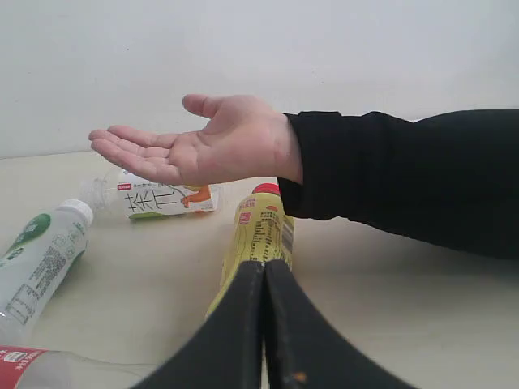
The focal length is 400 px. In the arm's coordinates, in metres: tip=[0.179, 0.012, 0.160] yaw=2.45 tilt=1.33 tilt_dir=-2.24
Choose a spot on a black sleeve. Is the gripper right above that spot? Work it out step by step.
Black sleeve: pixel (405, 177)
Where the gripper would land: below the picture
Error right in the picture ≈ 0.096 m
Error up in the picture ≈ 0.149 m
Picture right, in the arm's axes = (cos(yaw), sin(yaw)) = (cos(2.45), sin(2.45)) = (-0.770, 0.638)
Picture up, in the arm's axes = (-sin(yaw), cos(yaw)) = (-0.638, -0.770)
Move = error right × picture right + error up × picture up = 0.096 × (-0.770, 0.638) + 0.149 × (-0.638, -0.770) = (-0.169, -0.053) m
Goal = tip + move = (0.179, 0.012) + (-0.169, -0.053) = (0.010, -0.041) m
Length of the move = √((-0.169)² + (-0.053)²) = 0.177 m
Lined up (within 0.02 m)? 0.177 ≥ 0.02, so no
